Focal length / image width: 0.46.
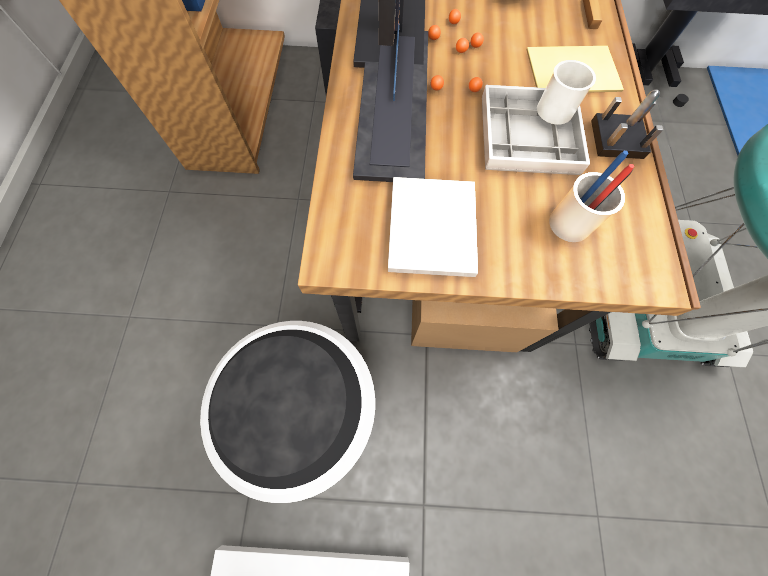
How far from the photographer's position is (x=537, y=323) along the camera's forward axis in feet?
3.681

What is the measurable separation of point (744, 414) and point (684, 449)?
0.290 meters

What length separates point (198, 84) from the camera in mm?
1286

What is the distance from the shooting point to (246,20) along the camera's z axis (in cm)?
193.1

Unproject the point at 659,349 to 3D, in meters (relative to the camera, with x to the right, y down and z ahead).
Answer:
(0.943, 0.210, 1.255)

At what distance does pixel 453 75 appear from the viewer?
950mm

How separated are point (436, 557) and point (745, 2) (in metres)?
2.395

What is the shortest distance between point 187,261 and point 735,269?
2371 millimetres

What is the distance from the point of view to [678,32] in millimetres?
1767

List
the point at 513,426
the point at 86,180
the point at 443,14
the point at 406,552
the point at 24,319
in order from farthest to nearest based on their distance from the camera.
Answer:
the point at 86,180
the point at 24,319
the point at 513,426
the point at 406,552
the point at 443,14

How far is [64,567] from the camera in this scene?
1183 millimetres

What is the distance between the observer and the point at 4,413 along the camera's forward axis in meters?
1.345

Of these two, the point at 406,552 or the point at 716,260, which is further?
the point at 716,260

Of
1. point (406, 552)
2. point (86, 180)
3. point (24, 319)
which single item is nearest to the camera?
point (406, 552)

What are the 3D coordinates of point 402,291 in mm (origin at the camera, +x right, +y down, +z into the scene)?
(37, 7, 738)

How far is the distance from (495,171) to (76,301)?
1.683 meters

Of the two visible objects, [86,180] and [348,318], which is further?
[86,180]

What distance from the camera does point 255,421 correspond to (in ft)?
2.368

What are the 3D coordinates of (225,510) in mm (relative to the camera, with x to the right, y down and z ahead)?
(-539, 756, 1246)

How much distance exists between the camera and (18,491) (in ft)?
4.125

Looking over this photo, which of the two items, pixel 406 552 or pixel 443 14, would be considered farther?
pixel 406 552

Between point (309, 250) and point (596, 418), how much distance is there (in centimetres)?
125.8

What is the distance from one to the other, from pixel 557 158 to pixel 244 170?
139.2 centimetres
